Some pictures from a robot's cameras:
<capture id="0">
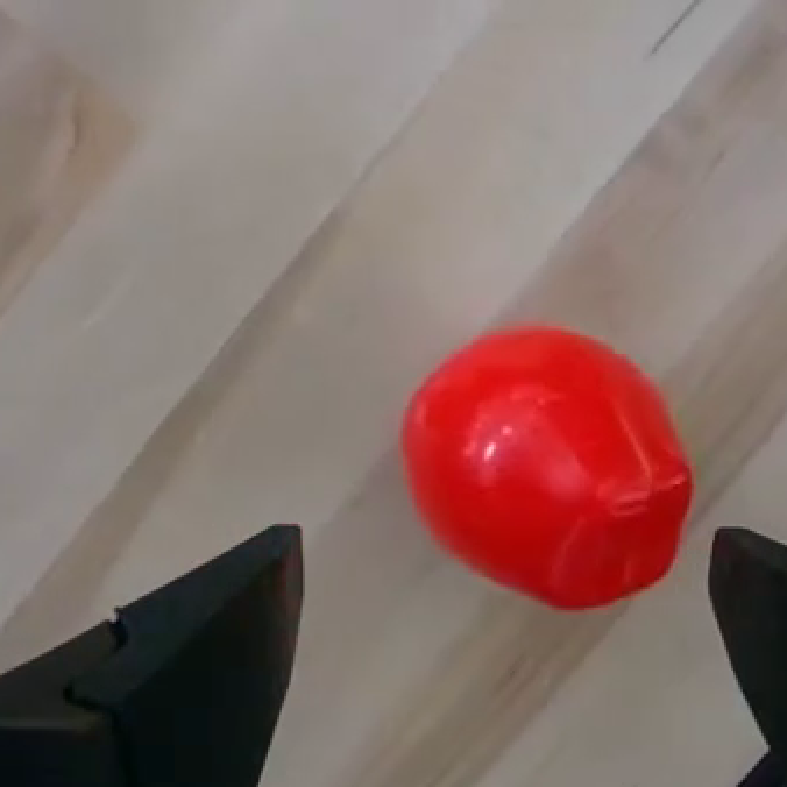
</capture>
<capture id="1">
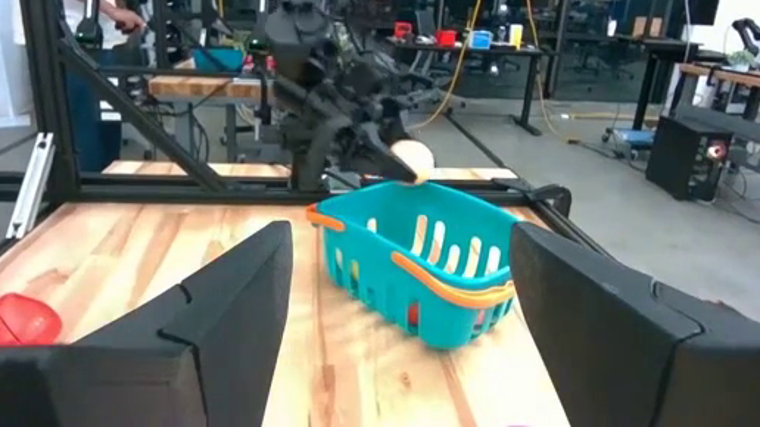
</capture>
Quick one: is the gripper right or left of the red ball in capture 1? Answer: right
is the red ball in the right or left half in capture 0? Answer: right
